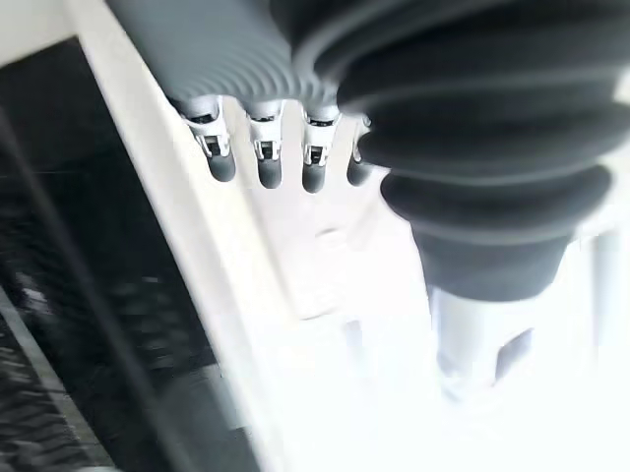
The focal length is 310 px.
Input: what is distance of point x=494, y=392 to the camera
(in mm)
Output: 119 mm.
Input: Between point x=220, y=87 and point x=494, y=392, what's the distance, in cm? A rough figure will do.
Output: 15 cm.
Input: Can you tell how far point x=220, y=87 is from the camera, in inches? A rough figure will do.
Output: 4 in.
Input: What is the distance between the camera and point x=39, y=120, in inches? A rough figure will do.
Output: 11 in.
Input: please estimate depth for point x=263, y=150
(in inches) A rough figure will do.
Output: 7 in.
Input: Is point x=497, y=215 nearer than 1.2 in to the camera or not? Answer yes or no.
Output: No.
